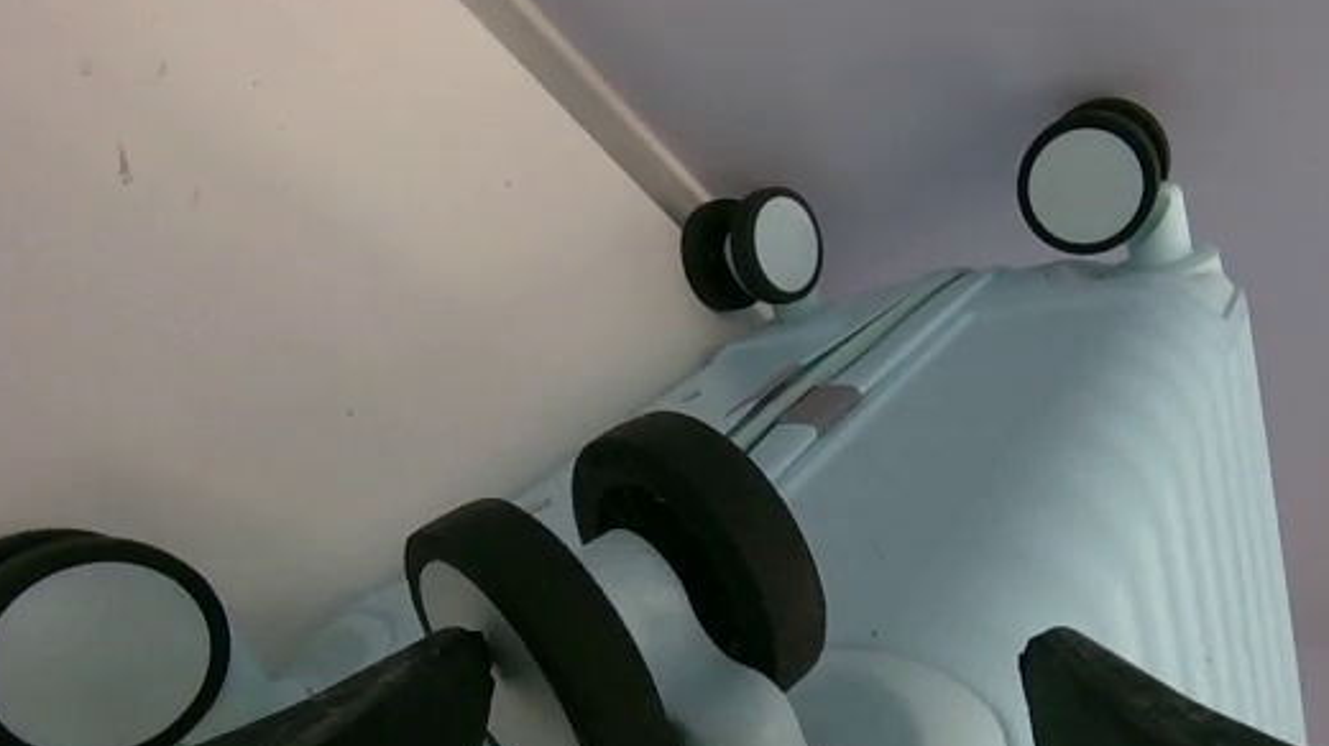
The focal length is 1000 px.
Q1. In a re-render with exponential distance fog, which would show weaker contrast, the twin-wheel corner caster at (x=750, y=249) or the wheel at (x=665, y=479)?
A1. The twin-wheel corner caster

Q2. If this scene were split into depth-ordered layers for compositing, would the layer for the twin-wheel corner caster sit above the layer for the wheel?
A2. No

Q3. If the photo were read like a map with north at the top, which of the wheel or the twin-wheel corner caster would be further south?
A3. The wheel

